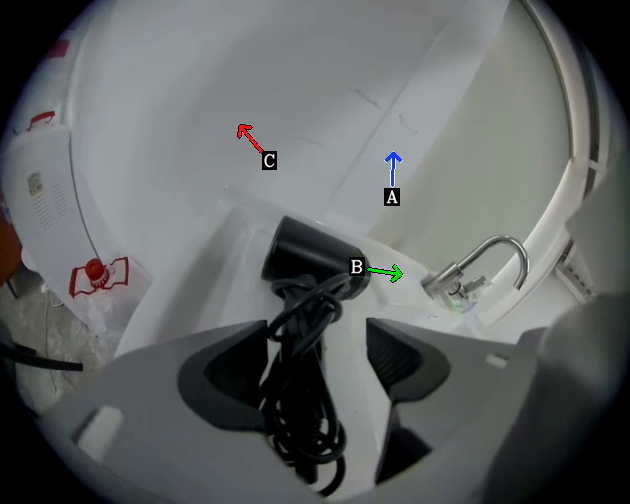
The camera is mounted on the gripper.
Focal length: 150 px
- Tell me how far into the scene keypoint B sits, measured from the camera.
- 321 millimeters
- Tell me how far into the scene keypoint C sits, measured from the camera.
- 169 millimeters
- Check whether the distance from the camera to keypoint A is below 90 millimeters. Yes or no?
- no
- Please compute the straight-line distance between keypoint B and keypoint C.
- 422 millimeters
